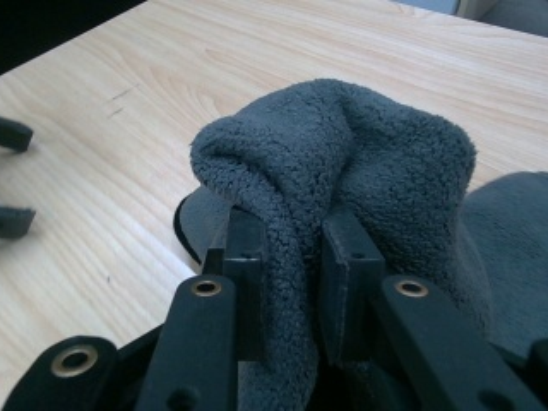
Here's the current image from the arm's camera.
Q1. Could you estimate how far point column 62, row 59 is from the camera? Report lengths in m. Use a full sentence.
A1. The camera sees point column 62, row 59 at a depth of 0.393 m.

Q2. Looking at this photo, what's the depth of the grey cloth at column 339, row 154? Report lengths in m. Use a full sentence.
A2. In camera coordinates, the grey cloth at column 339, row 154 has a depth of 0.098 m.

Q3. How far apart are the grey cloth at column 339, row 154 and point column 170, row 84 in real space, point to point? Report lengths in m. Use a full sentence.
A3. distance from the grey cloth at column 339, row 154 to point column 170, row 84 is roughly 0.290 m

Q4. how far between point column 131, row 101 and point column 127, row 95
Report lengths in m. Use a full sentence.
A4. The actual distance between point column 131, row 101 and point column 127, row 95 is close to 0.012 m.

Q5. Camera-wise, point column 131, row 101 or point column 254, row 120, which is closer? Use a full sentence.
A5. Weighing point column 131, row 101 against point column 254, row 120 for camera distance, the nearer is point column 254, row 120.

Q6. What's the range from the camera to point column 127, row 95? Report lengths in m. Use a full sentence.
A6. From where the picture was taken, point column 127, row 95 is about 0.340 m away.

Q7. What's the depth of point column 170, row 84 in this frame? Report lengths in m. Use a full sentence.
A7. Along the camera's viewing axis, point column 170, row 84 is 0.345 m out.

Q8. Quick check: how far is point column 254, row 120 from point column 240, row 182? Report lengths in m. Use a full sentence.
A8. Going straight from point column 254, row 120 to point column 240, row 182 covers 0.017 m.

